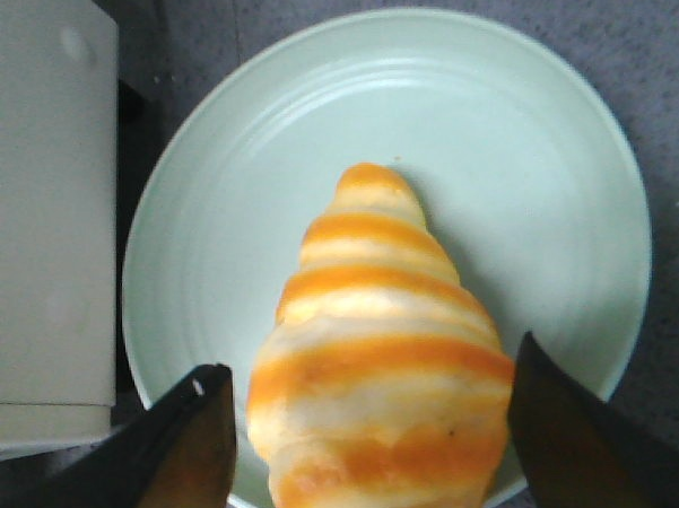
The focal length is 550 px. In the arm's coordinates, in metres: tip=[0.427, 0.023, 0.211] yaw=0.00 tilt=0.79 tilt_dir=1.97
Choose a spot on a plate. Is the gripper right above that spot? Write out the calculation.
Plate: pixel (515, 157)
Where the gripper would land: (414, 410)
Offset right in the image: about 0.029 m
Offset up in the image: about 0.095 m
Image right, in the arm's axes = (cos(yaw), sin(yaw)) = (cos(0.00), sin(0.00)) = (1.000, 0.000)
Image up, in the arm's axes = (-sin(yaw), cos(yaw)) = (0.000, 1.000)
Move = offset right * image right + offset up * image up = 0.029 * (1.000, 0.000) + 0.095 * (0.000, 1.000) = (0.029, 0.095) m
New position = tip + move = (0.427, 0.023) + (0.029, 0.095) = (0.456, 0.118) m
Distance to move = sqrt(0.029^2 + 0.095^2) = 0.099 m
Lined up (within 0.02 m)? 0.099 >= 0.02, so no
